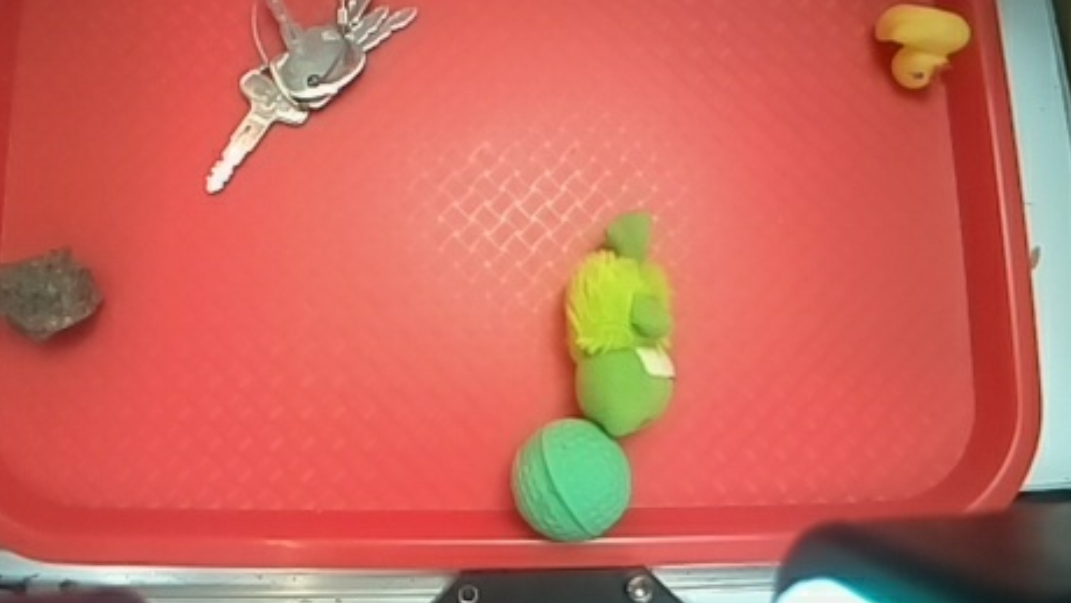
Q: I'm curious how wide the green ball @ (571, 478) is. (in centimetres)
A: about 3.8 cm
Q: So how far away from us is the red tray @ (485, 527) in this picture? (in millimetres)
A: about 263 mm
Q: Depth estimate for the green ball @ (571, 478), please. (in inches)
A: about 9.6 in
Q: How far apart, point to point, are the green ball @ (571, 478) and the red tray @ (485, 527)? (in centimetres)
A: about 3.9 cm
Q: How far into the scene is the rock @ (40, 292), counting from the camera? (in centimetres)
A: about 26.5 cm
